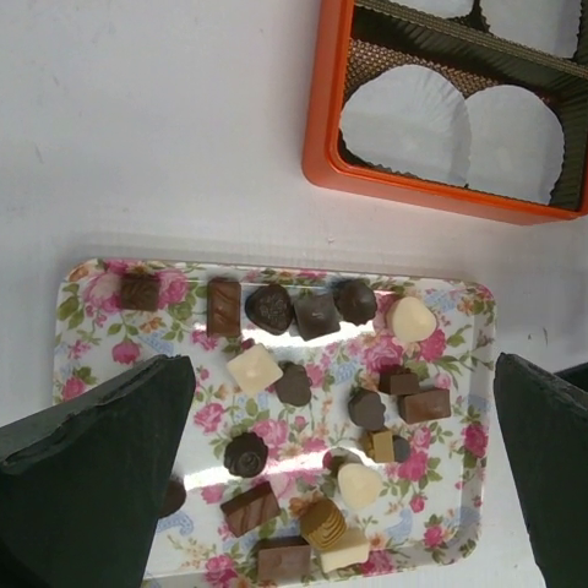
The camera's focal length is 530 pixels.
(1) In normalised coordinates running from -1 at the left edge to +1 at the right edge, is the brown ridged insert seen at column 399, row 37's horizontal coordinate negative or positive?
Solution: positive
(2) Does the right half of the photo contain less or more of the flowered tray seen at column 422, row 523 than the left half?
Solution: more
